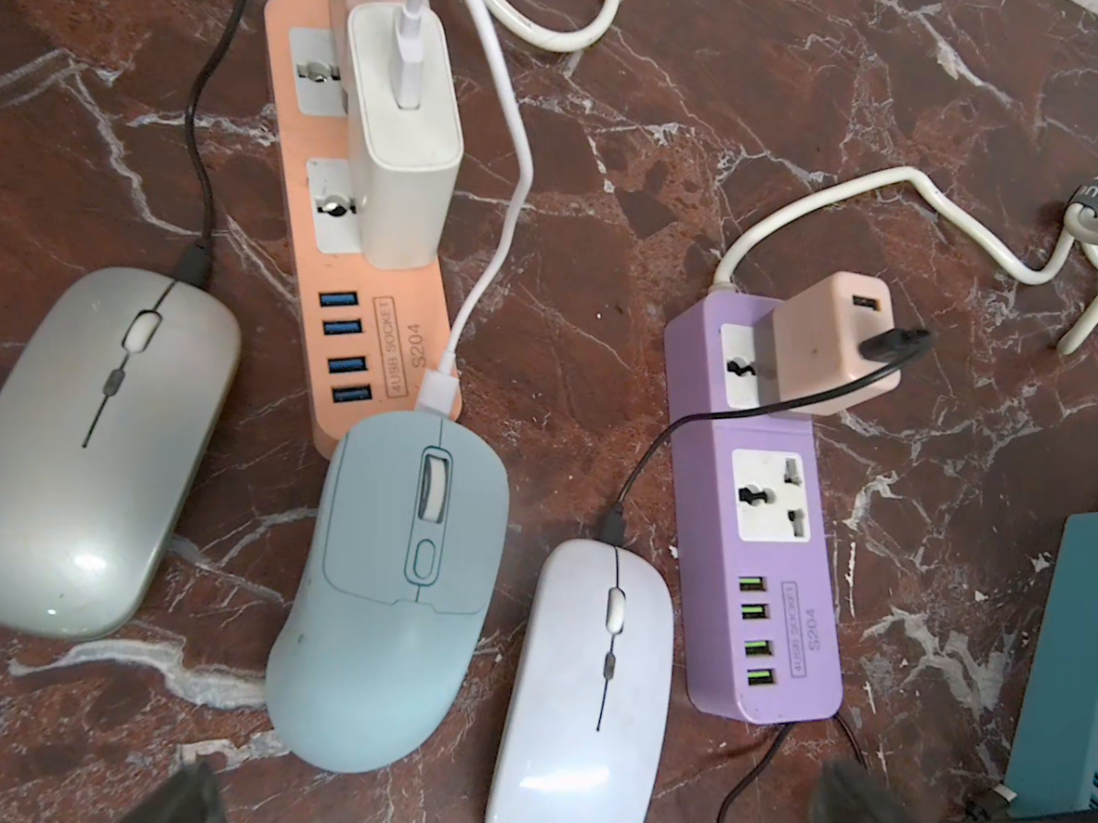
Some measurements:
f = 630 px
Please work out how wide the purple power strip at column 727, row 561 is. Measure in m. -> 0.057 m
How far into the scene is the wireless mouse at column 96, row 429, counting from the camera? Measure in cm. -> 18.5 cm
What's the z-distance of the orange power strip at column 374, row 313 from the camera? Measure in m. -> 0.214 m
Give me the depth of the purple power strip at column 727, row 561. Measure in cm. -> 23.6 cm
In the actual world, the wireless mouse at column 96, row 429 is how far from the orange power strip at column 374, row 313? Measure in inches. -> 3.5 in
